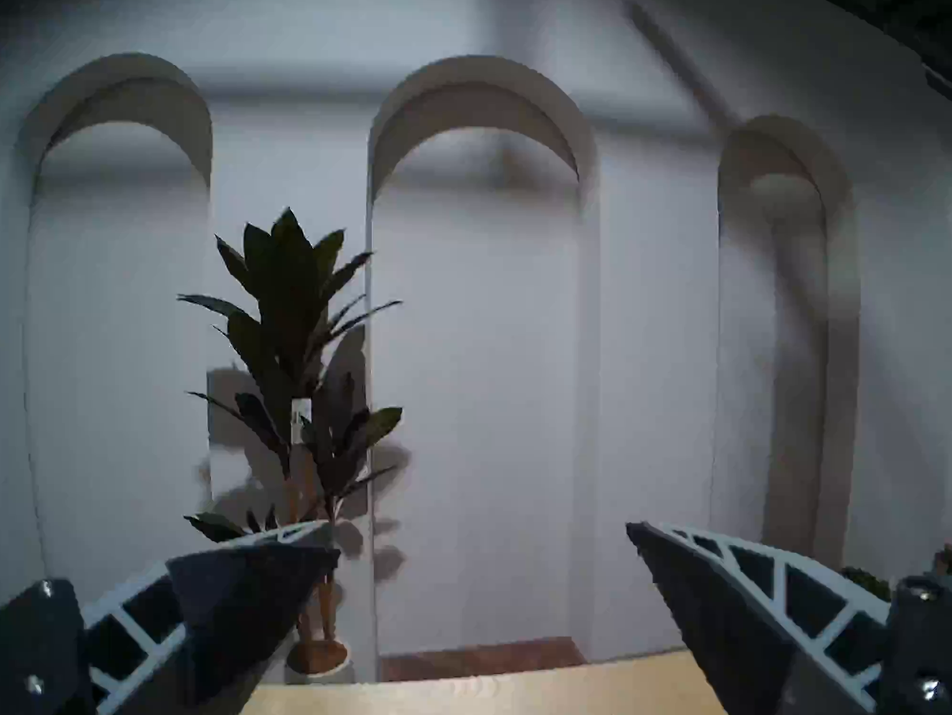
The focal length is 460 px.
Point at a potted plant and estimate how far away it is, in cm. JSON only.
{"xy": [294, 280], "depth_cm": 113.1}
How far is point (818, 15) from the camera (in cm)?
174.7
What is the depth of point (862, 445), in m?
1.91
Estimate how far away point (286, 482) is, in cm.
133.3
